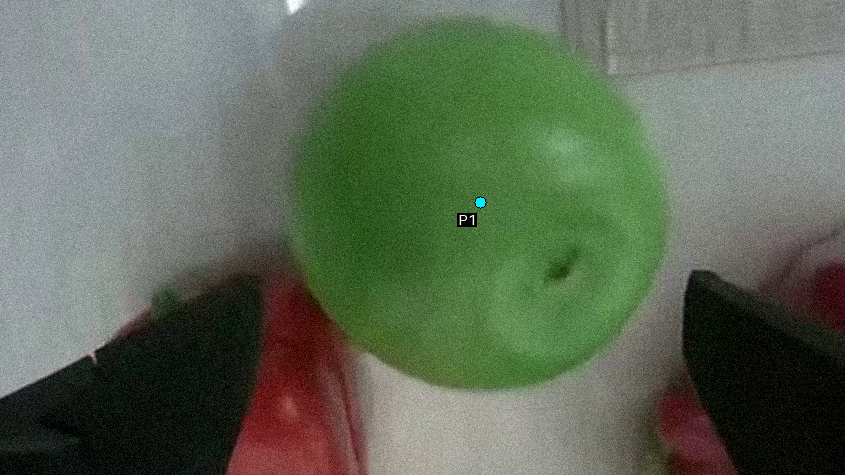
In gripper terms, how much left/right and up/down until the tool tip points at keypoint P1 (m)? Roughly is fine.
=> left 0.00, then up 0.02
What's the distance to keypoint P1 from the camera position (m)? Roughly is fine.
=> 0.10
